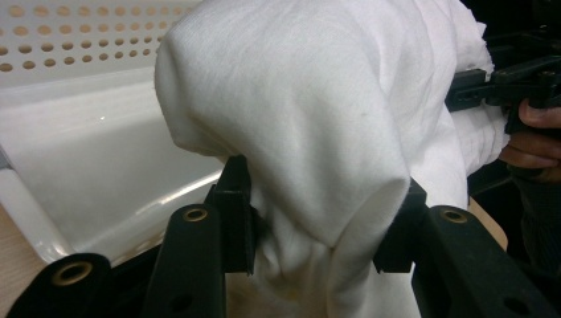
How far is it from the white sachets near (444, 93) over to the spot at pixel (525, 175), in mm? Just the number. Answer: Not found.
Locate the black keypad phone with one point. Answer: Can't see any black keypad phone.
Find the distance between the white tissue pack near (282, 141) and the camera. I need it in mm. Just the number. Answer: Can't see any white tissue pack.
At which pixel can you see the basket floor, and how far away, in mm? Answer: (99, 159), 240 millimetres
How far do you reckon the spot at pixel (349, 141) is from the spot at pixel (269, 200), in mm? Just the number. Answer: 30
